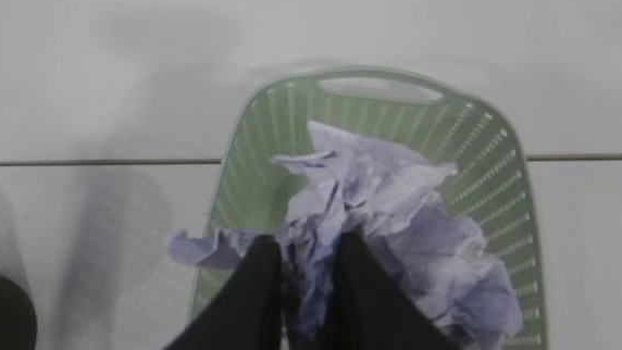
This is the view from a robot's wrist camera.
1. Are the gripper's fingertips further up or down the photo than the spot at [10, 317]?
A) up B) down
A)
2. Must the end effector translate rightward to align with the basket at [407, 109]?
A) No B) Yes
B)
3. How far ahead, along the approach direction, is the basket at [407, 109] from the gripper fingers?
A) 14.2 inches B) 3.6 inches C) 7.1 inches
C)
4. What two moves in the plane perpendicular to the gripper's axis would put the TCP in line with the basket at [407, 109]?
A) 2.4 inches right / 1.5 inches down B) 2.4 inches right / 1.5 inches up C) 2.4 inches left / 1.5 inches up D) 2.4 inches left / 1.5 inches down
A)
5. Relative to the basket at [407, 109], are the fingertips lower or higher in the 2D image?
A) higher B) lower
B)
